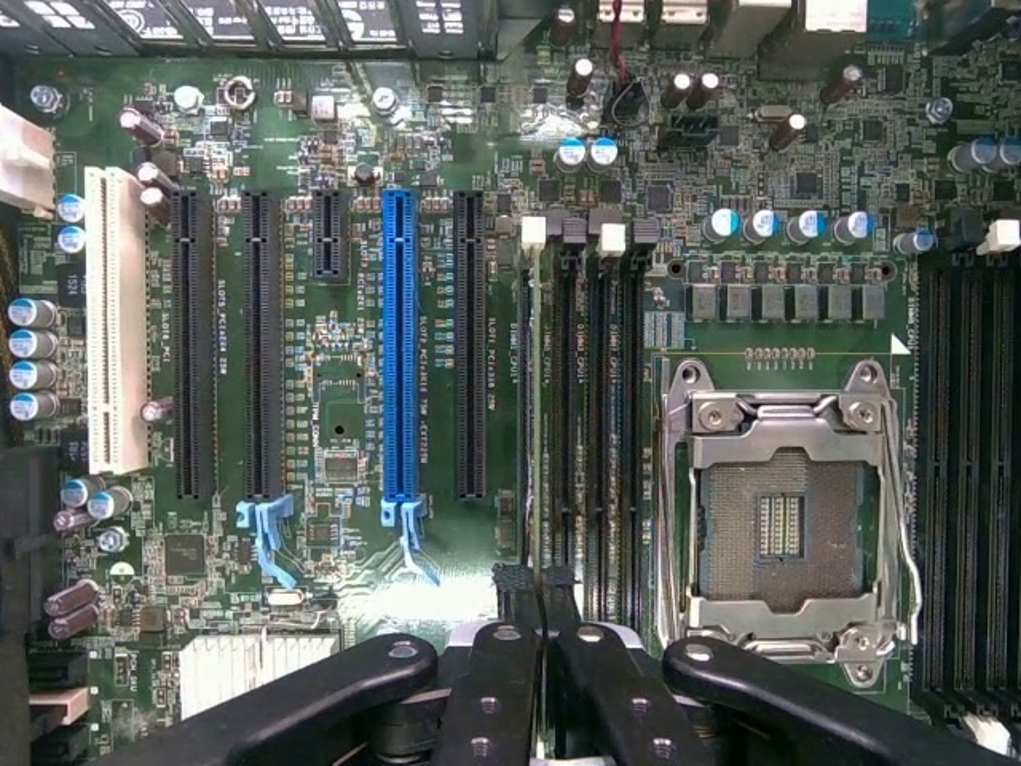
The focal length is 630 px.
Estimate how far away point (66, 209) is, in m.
0.179
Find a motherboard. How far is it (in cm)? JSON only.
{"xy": [402, 327], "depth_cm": 18.4}
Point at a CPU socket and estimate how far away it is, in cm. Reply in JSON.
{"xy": [782, 559], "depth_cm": 19.3}
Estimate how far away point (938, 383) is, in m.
0.193
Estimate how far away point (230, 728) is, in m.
0.077
